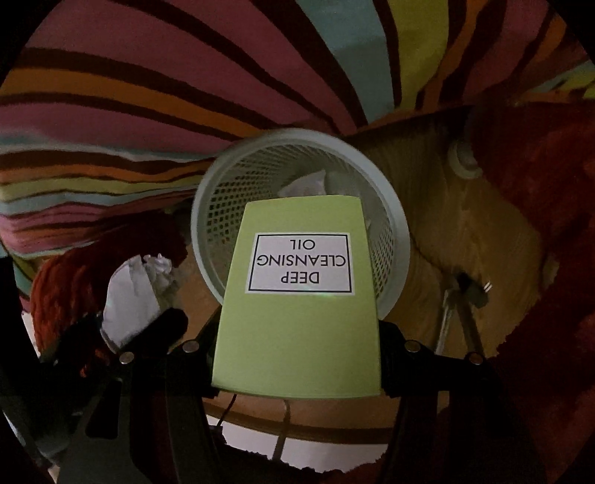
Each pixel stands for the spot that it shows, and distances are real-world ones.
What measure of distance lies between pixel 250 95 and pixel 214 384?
0.149m

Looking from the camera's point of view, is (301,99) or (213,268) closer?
(301,99)

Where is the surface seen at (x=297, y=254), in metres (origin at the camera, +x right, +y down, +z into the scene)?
(-0.002, 0.004, 0.089)

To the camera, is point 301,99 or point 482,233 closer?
point 301,99

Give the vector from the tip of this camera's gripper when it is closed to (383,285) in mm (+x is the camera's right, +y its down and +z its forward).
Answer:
(85, 8, 98)

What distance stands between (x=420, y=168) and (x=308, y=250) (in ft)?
1.224

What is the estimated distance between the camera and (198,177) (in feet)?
0.810

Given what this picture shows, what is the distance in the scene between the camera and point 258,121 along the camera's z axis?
0.155 metres

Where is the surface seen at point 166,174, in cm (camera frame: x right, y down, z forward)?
(-13.6, -6.9, 19.3)

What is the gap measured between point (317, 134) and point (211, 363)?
18.5 centimetres

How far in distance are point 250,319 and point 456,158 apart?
0.417m

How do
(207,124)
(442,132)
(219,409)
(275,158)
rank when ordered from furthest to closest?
(219,409) > (442,132) > (275,158) > (207,124)

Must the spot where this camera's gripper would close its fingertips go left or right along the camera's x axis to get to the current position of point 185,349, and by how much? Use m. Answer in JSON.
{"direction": "left", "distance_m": 0.047}

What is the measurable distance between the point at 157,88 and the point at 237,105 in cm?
5.7

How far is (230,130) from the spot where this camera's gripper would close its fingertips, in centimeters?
13.9

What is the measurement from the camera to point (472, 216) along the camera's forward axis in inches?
13.85

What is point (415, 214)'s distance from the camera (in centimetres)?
39.0

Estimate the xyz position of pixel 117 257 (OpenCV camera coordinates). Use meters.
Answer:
(-0.291, 0.021, 0.273)

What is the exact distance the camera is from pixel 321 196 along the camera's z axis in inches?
4.19

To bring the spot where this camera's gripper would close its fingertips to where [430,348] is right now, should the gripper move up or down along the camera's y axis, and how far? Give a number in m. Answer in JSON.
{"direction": "down", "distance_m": 0.224}

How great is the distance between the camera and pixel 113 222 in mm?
264

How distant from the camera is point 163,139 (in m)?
0.127

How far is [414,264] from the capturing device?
1.381 feet

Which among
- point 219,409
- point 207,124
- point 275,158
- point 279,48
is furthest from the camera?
point 219,409

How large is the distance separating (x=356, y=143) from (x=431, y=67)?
0.958 feet

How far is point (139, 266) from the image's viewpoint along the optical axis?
11.2 cm
